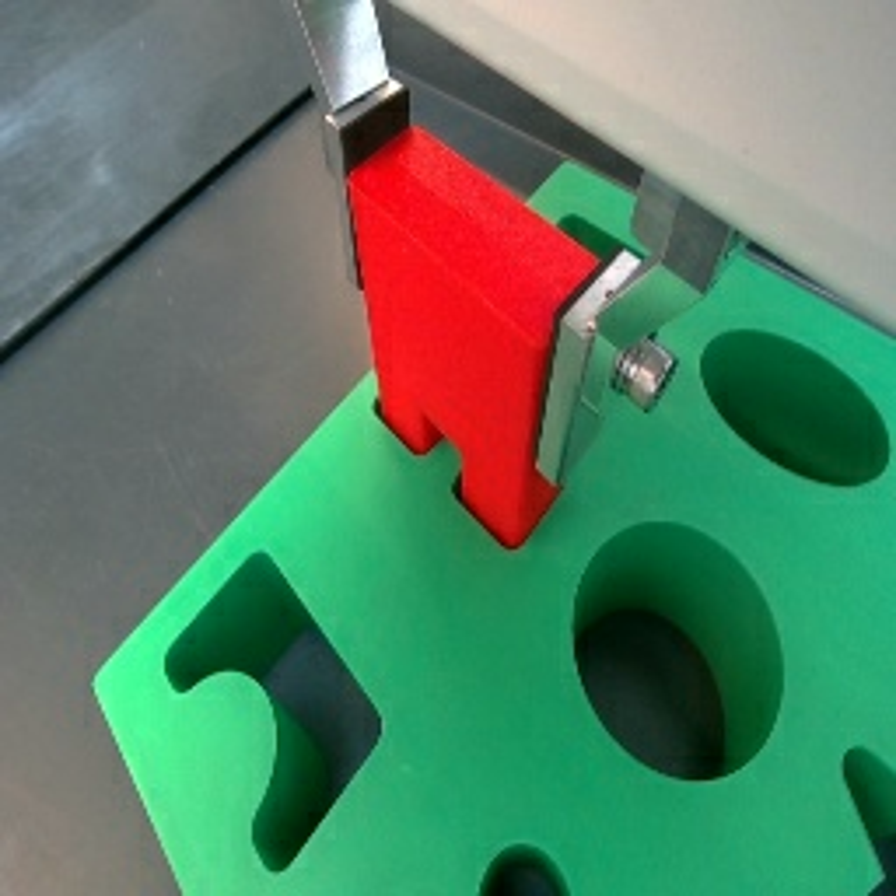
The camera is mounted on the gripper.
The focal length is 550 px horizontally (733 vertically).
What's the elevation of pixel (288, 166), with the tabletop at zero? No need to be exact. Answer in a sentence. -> Measured up from the tabletop, pixel (288, 166) is at 0 cm.
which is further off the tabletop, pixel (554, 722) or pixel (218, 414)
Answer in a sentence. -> Of pixel (554, 722) and pixel (218, 414), pixel (554, 722) is higher.
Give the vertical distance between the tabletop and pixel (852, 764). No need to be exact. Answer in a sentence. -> Relative to the tabletop, the height of pixel (852, 764) is 5 cm.
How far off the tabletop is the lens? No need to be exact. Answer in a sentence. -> The lens's height over the tabletop is 20 cm.
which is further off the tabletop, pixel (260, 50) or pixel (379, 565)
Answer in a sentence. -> The one that's higher is pixel (379, 565).
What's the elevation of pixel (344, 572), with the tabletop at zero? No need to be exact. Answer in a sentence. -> Relative to the tabletop, the height of pixel (344, 572) is 5 cm.
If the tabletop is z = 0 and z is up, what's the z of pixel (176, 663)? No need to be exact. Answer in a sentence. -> Pixel (176, 663) is 5 cm above the tabletop.
